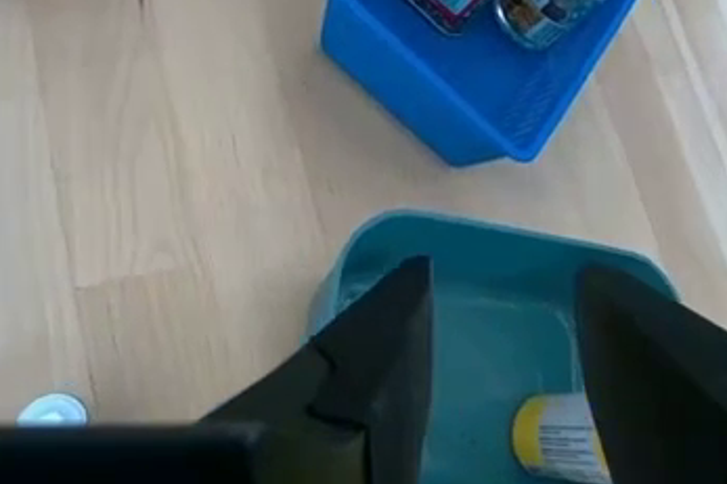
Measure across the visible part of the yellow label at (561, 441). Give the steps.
Real size: about 3.2 cm
Edge pixels: (561, 394), (561, 478)
Size in pixels = 478 - 394 = 84 px
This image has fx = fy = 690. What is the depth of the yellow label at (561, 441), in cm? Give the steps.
Depth = focal length * real size / size in pixels = 690 * 3.2 / 84 = 26.3 cm
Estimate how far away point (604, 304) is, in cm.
9.1
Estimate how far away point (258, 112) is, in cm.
29.3
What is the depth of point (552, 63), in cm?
35.5
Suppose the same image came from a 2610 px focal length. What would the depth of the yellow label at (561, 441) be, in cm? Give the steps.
Depth = focal length * real size / size in pixels = 2610 * 3.2 / 84 = 99.4 cm
